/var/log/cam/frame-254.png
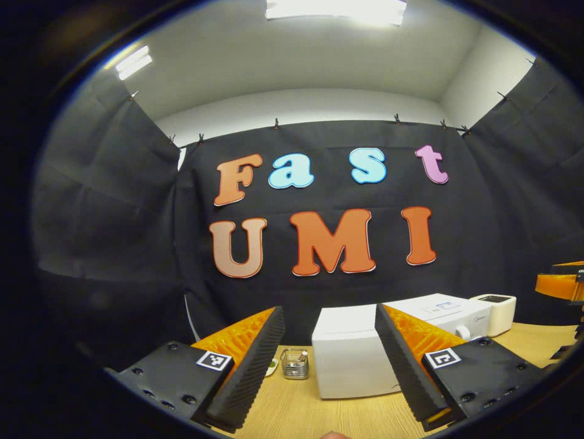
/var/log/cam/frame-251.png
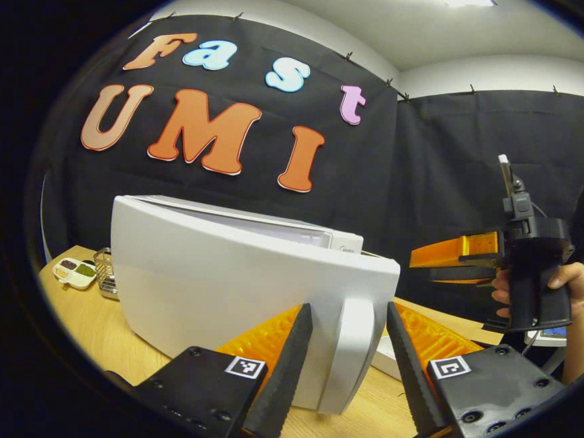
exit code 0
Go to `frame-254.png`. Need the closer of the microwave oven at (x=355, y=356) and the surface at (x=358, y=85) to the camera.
the microwave oven at (x=355, y=356)

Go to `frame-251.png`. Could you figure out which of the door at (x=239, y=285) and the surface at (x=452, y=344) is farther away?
the door at (x=239, y=285)

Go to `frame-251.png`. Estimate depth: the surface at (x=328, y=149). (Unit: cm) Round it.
91cm

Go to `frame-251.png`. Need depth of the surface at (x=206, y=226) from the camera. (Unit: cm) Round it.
16cm

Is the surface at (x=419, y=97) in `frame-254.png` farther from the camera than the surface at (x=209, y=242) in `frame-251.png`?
yes

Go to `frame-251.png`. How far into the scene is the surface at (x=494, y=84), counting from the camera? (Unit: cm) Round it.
90cm

